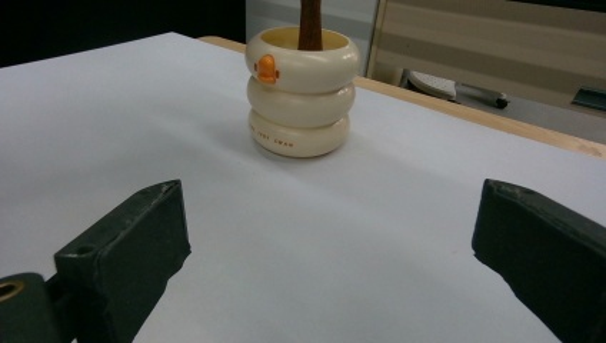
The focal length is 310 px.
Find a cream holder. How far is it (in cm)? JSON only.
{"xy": [299, 89], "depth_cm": 25.1}
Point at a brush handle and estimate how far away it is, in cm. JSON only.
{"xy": [310, 25], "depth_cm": 27.4}
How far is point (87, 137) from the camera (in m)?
0.30
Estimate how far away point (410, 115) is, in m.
0.39
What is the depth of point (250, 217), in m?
0.23
